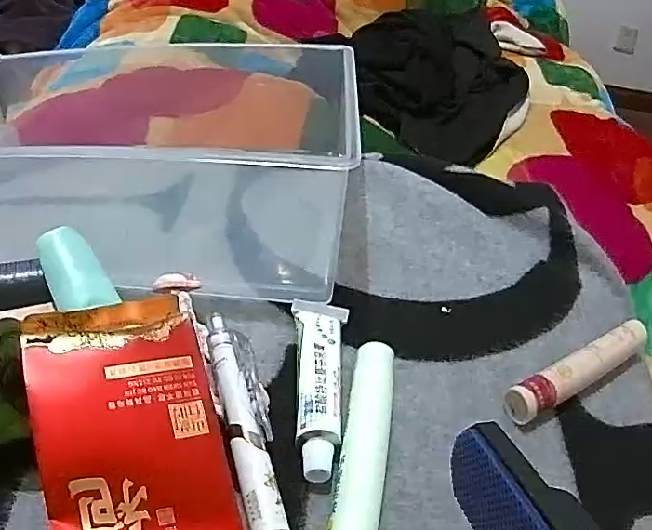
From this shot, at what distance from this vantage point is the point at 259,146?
14.50 inches

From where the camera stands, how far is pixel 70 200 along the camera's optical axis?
22.4 cm

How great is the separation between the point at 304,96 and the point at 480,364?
202 millimetres

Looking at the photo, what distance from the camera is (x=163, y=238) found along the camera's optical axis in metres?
0.235

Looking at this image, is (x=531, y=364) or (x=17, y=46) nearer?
(x=531, y=364)

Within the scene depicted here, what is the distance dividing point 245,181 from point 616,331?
174mm

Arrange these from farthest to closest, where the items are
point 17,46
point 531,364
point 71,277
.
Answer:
point 17,46 → point 531,364 → point 71,277

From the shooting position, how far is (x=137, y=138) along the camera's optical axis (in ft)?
1.209

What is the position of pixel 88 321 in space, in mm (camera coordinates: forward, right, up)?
(167, -73, -18)

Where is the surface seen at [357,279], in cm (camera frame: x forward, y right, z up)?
(27.4, 1.5, -0.7)

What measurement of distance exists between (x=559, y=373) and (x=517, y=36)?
720 millimetres

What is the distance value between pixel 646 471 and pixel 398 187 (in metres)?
0.203

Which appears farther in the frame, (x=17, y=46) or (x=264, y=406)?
(x=17, y=46)

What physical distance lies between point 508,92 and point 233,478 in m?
0.631

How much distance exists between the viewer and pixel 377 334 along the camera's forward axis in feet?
0.801

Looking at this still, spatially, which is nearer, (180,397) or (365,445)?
(180,397)

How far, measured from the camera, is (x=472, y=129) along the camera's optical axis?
647 millimetres

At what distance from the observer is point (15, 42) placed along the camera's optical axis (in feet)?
2.822

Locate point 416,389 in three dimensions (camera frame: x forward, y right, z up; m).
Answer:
(0.221, 0.036, -0.048)

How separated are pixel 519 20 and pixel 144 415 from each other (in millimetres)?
940

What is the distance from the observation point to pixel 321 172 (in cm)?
21.3

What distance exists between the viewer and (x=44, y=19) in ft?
2.910

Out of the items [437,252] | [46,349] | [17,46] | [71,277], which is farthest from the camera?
[17,46]
